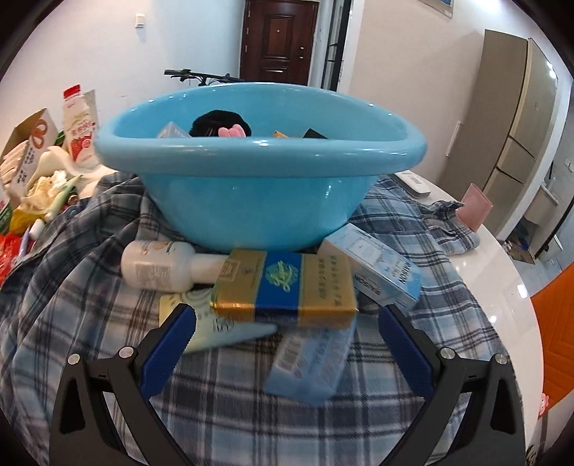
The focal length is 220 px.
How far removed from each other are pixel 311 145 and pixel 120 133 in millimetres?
166

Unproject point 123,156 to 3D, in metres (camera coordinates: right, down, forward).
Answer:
(-0.074, -0.039, 0.074)

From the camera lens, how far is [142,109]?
171 millimetres

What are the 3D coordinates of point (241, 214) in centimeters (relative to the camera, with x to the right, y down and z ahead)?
(-2.7, -1.6, 12.6)

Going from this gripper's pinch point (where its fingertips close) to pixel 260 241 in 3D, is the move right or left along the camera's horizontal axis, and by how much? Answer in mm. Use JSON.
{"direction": "left", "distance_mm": 20}

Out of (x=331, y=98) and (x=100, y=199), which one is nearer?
(x=100, y=199)

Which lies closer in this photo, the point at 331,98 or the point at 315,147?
the point at 315,147

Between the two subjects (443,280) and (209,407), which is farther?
(443,280)

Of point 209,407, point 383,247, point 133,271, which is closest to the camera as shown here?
point 209,407

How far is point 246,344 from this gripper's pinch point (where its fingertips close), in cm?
4.7

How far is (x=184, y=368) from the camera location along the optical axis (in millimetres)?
121

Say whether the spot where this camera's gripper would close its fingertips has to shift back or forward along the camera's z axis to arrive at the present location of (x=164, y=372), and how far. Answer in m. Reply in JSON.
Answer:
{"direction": "back", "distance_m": 0.063}

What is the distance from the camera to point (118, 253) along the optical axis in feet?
0.53

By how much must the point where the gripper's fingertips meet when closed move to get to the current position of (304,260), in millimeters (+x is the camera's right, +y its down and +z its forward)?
(11, -24, 20)

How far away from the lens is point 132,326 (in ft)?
0.44

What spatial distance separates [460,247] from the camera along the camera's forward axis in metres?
0.23

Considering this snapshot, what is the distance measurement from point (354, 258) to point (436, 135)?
1.71 meters

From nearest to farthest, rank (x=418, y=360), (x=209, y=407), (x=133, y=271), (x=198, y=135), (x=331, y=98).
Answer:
(x=418, y=360)
(x=209, y=407)
(x=133, y=271)
(x=198, y=135)
(x=331, y=98)

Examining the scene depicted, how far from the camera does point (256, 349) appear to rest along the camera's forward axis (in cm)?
13.9

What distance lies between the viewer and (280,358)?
0.392 feet

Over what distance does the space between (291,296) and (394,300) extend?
81 millimetres

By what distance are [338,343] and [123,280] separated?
0.18 m

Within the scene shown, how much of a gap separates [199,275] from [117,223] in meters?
0.13

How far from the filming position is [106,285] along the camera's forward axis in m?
0.14

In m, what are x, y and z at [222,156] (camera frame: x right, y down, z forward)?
(-0.023, -0.030, 0.071)

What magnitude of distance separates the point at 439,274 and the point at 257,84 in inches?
13.95

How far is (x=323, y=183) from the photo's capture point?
0.367 ft
